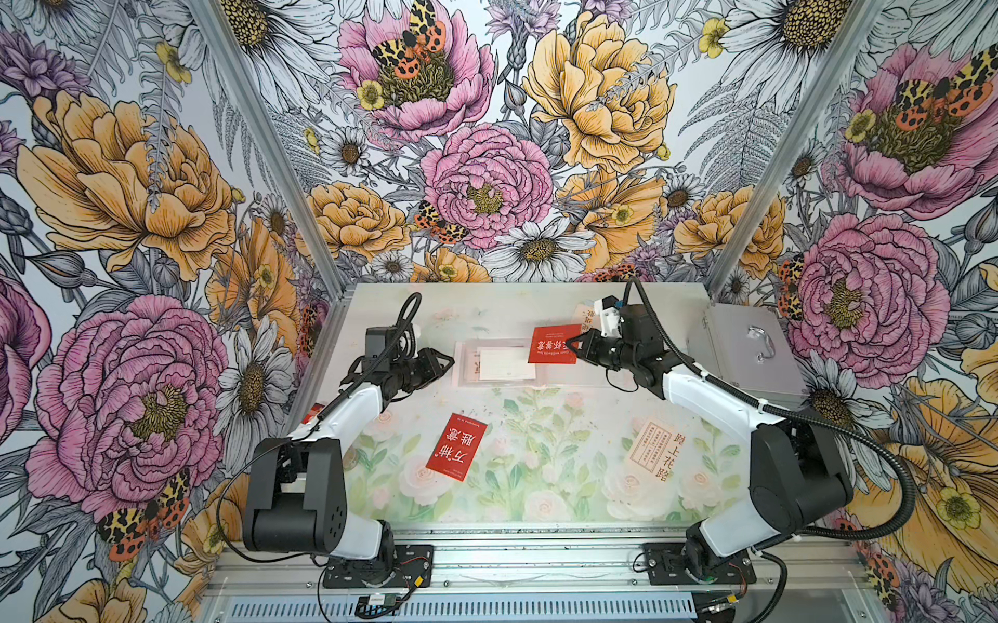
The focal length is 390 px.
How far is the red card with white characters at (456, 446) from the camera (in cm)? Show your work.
Edges: (438, 437), (475, 454)
Physical size ≈ 9.4 cm
Size in pixels = √((475 - 438)² + (454 - 437)²) = 41 px
Distance = focal length × physical size / size in pixels = 390 × 9.4 / 41 = 89.4 cm
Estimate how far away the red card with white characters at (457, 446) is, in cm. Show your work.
Edges: (444, 473), (470, 418)
Physical size ≈ 13.6 cm
Size in pixels = √((470 - 444)² + (473 - 418)²) = 61 px
Distance = focal length × physical size / size in pixels = 390 × 13.6 / 61 = 87.0 cm
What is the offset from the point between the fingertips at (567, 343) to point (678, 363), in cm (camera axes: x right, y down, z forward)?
14.6, 2.1, -24.3
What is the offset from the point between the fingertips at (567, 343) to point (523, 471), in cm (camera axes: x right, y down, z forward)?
-9.9, 28.4, -1.1
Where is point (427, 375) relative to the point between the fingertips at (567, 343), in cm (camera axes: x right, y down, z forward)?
-29.7, 6.2, -8.1
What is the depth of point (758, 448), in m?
0.466
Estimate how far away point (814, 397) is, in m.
0.872
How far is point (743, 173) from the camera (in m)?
0.996
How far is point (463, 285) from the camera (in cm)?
127.2
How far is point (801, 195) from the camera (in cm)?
91.2
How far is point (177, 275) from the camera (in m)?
0.669
